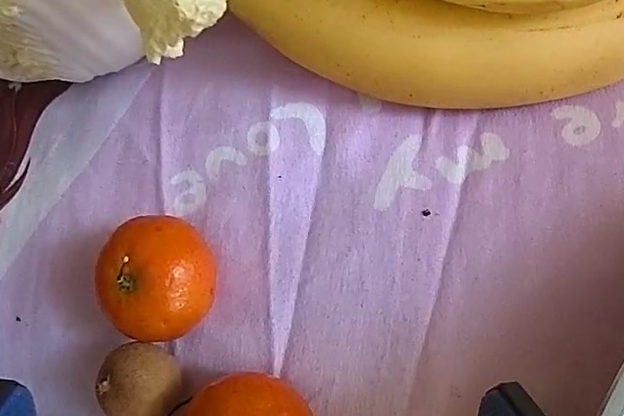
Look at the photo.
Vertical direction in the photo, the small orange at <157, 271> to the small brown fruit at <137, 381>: down.
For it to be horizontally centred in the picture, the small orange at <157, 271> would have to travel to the right.
